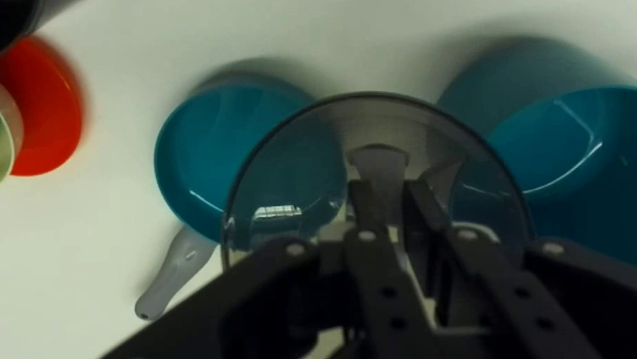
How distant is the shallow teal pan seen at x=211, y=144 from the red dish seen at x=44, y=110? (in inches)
About 4.0 in.

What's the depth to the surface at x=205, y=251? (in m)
About 0.337 m.

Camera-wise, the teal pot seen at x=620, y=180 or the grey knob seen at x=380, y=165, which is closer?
The grey knob.

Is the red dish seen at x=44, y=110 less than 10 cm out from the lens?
No.

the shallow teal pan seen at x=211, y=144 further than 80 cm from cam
No.

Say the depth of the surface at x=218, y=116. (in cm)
About 30.7 cm.

